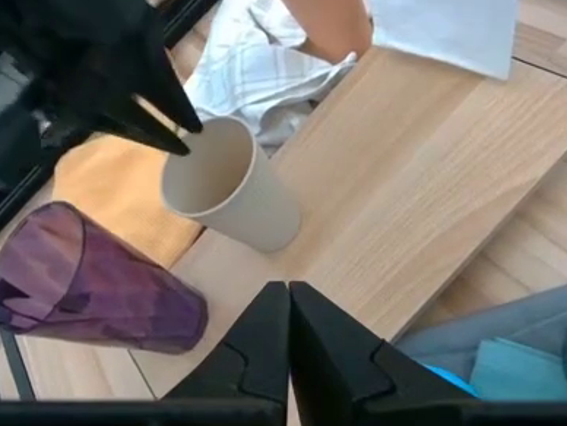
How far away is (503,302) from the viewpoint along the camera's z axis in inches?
14.12

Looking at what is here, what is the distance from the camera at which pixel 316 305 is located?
93 mm

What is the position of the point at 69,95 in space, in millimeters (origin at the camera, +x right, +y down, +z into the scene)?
(-108, -59, 232)

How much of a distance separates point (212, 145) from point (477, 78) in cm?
22.0

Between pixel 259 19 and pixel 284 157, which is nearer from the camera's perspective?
pixel 284 157

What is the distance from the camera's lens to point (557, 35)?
429 millimetres

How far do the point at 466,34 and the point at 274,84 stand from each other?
194mm

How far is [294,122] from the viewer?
1.546 feet

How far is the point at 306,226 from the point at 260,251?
4.4 cm

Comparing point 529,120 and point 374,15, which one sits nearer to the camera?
point 529,120

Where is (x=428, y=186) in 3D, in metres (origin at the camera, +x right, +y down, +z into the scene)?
(0.111, -0.020, 0.374)

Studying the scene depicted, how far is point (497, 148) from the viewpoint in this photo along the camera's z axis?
0.363 metres

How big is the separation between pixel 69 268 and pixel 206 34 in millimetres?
471

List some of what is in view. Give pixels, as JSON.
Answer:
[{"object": "tan cup", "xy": [230, 185]}]

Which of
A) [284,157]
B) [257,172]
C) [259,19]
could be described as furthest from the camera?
[259,19]

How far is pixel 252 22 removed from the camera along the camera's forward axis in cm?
55.7

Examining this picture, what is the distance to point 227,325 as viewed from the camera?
15.81 inches

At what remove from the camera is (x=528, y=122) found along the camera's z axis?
361mm
